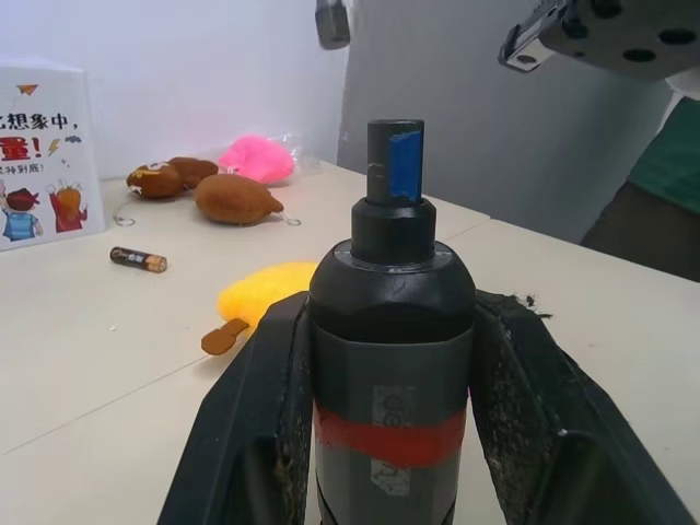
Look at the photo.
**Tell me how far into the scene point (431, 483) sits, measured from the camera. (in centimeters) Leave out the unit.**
9

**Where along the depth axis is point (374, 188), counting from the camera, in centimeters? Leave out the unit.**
8

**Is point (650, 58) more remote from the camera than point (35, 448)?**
no

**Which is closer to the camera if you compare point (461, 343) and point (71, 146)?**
point (461, 343)

